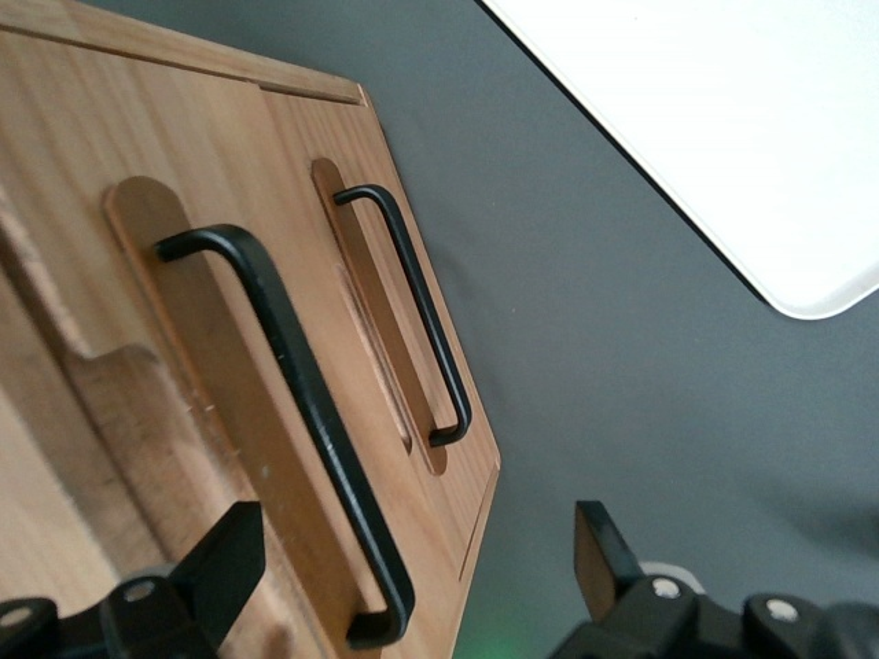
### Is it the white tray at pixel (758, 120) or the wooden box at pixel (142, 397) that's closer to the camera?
The wooden box is closest.

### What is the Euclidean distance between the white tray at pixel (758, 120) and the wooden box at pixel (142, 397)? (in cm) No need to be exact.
Approximately 39 cm.

